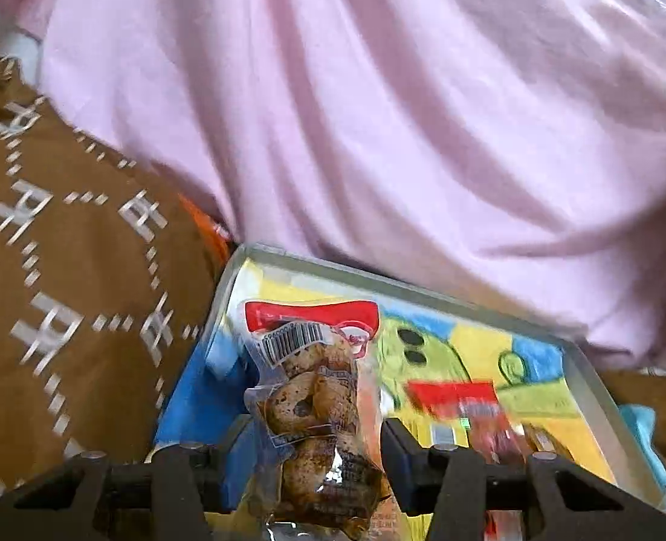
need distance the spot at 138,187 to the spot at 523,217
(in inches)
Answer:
13.0 in
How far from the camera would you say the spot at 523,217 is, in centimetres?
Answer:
40.0 cm
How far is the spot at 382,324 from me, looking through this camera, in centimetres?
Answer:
38.3 cm
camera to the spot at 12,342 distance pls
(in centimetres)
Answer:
15.6 cm
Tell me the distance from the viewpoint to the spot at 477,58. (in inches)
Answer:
14.9 in
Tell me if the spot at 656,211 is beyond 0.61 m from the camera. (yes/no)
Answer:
no
